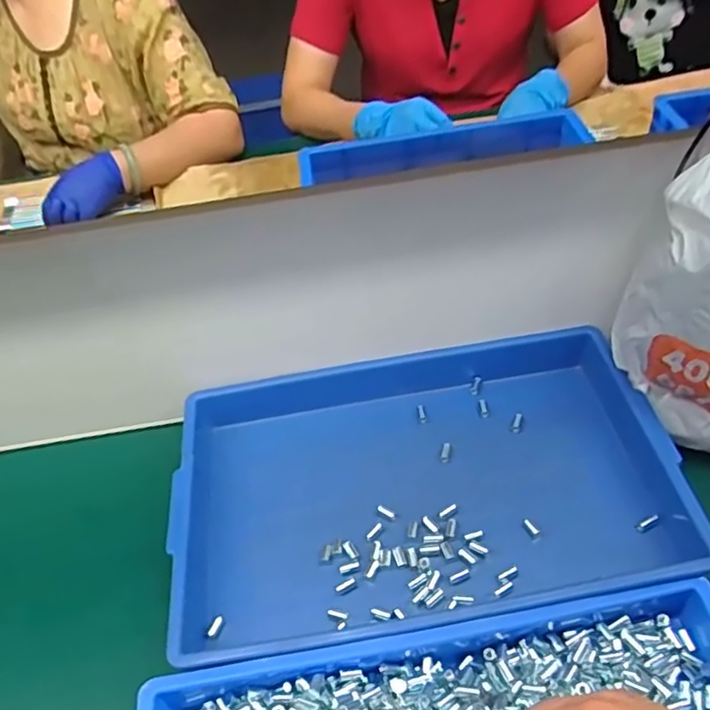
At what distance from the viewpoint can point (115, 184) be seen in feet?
3.239

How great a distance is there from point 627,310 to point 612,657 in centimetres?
29.0

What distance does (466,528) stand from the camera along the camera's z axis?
1.656ft

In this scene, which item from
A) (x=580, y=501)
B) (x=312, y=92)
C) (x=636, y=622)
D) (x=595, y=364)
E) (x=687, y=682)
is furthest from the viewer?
(x=312, y=92)

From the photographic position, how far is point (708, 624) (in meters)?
0.398

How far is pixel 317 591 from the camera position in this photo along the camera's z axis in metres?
0.486

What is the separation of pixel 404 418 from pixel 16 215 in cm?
75.1

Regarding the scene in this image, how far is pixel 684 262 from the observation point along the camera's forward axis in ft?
1.517

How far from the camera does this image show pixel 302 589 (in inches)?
19.38

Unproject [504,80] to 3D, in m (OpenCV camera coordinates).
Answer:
(0.262, -0.446, 1.164)

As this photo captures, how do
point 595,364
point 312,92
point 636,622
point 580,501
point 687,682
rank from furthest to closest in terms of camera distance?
1. point 312,92
2. point 595,364
3. point 580,501
4. point 636,622
5. point 687,682

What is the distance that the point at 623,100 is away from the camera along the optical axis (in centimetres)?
106.6

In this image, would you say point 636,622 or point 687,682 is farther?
point 636,622

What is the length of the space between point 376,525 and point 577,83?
35.41 inches

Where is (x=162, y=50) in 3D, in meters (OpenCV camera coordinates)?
(-0.284, -0.433, 1.063)

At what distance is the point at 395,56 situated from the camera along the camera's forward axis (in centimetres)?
114.0

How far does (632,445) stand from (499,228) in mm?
295

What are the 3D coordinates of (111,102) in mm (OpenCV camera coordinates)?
(-383, -378, 1114)

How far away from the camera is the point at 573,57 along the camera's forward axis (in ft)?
3.623

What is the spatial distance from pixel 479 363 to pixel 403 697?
352mm

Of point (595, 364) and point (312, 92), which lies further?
point (312, 92)

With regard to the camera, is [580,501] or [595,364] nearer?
[580,501]
